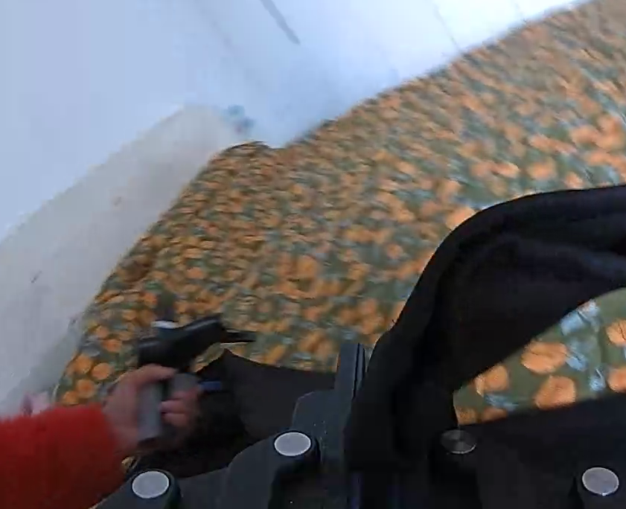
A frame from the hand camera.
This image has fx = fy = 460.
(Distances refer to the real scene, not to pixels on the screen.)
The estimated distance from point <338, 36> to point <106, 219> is 1.62 meters.
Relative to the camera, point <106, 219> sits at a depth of 1.50 meters.
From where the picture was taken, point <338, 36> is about 2.34 meters away.
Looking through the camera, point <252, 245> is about 1.01 meters away.
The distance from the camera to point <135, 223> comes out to 1.61 meters.
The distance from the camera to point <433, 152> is 0.83 meters.
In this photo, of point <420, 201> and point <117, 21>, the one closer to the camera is point <420, 201>.
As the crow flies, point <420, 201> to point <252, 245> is 0.43 meters.
